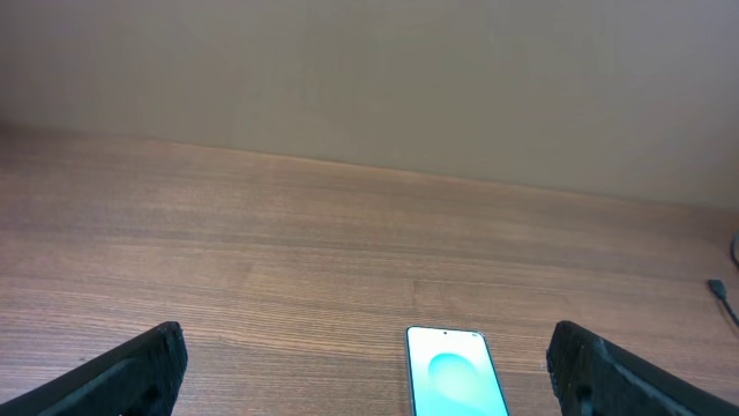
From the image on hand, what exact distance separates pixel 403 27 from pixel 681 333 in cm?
49.0

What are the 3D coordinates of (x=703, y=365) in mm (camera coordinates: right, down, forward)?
(306, 144, 341)

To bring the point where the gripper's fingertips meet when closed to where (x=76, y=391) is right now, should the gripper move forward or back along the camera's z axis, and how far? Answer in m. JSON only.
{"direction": "back", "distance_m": 0.034}

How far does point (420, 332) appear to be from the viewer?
0.32m

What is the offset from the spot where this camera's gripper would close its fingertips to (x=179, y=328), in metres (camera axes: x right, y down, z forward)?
(-0.047, -0.003, -0.001)

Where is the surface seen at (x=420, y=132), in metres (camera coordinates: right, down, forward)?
(0.081, -0.123, 0.601)

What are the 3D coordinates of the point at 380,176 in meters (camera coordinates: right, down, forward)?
(0.016, -0.052, 0.596)

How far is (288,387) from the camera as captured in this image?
26.5cm

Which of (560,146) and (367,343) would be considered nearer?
(367,343)

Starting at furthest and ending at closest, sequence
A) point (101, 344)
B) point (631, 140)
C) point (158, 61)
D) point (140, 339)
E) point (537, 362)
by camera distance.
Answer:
point (631, 140), point (158, 61), point (537, 362), point (101, 344), point (140, 339)

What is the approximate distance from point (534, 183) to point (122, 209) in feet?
2.01

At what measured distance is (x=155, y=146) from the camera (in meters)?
0.57

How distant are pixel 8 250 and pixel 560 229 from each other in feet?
2.07

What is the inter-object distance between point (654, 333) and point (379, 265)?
28.2 cm

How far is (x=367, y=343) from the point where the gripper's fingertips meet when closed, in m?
0.23

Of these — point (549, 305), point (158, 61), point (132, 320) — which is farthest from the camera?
point (158, 61)

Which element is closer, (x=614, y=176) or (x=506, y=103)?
(x=506, y=103)

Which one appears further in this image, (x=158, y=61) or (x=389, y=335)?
(x=158, y=61)

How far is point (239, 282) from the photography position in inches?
13.68

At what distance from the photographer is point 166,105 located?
1.872ft

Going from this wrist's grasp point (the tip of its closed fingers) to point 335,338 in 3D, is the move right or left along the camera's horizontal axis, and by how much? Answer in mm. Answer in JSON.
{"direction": "left", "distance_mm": 28}

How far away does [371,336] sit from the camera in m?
0.32

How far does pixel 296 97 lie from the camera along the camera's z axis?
57.0 cm

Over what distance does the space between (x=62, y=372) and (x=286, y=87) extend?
0.44 meters

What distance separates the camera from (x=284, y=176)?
0.55 meters

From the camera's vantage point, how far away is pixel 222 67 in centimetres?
54.5

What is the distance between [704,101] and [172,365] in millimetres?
787
